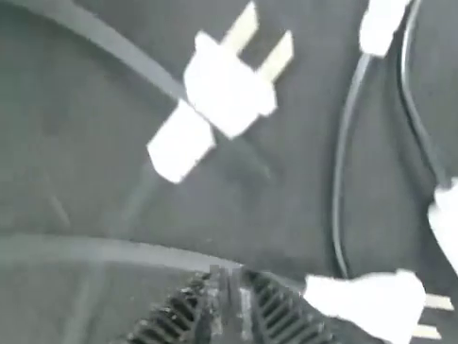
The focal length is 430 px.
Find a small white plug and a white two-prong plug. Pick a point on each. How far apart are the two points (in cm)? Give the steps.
Small white plug: pixel (380, 23), depth ≈ 13.0 cm
White two-prong plug: pixel (229, 94), depth ≈ 13.0 cm
Offset in the image plane ≈ 5.0 cm
Depth offset = 13.0 - 13.0 = 0.0 cm
Total distance = √(offset in the image plane² + depth offset²) = √(5.0² + 0.0²) = 5.0 cm
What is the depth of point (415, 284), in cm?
15.5
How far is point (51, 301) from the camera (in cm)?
14.5
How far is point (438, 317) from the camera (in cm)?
16.7
